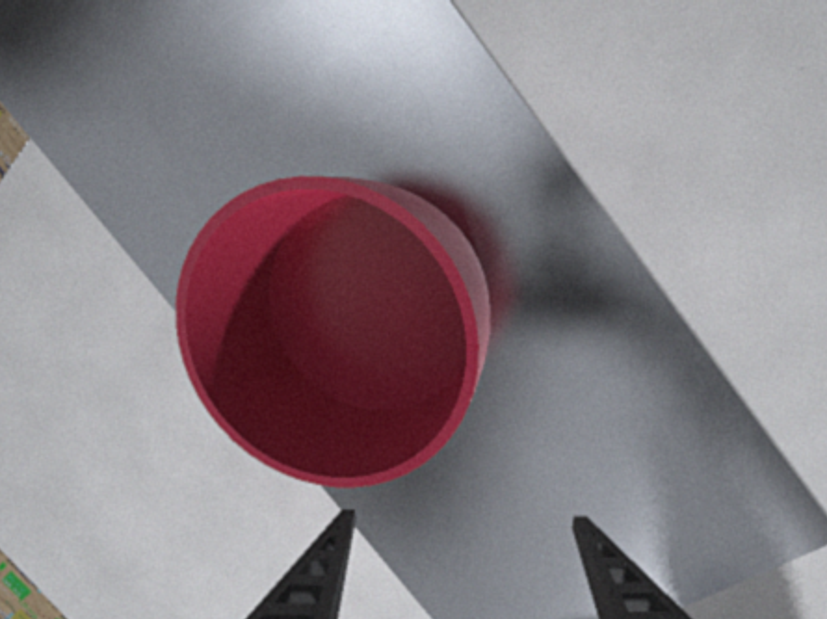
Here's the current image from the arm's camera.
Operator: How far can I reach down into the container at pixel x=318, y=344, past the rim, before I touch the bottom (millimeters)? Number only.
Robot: 59
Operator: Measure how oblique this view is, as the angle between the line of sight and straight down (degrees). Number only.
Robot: 20
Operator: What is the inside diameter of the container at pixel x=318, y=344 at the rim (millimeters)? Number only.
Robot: 112
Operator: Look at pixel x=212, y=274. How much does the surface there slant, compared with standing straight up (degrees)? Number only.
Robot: 1
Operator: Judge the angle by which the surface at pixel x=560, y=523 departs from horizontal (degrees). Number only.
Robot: 0
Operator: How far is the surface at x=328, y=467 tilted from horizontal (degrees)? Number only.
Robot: 88
